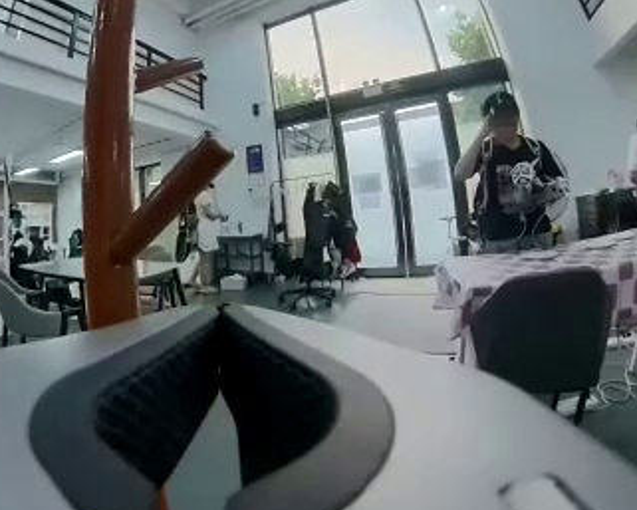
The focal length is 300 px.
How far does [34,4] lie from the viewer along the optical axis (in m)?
1.434

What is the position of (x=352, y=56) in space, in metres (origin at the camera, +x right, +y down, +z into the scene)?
(0.650, -2.810, 3.854)

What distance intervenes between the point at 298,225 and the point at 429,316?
90.05 inches

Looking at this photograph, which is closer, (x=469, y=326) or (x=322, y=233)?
(x=469, y=326)

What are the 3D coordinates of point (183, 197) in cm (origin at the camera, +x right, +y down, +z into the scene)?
(-5.8, -2.4, 12.1)

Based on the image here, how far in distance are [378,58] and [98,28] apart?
4.631m

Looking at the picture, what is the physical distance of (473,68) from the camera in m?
3.573

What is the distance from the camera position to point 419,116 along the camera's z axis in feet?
12.859

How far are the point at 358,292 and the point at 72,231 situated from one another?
193.71 inches

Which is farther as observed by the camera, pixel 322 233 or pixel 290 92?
pixel 290 92

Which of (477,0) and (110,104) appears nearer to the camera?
(110,104)

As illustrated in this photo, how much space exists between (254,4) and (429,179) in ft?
12.491

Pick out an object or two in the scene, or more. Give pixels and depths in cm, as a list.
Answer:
- coat rack (110, 64): 12.1 cm

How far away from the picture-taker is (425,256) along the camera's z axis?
418.1 centimetres

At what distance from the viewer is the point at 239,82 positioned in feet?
13.638

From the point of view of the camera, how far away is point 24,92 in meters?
1.642

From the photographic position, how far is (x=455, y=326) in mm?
1047

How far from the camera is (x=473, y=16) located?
11.191ft
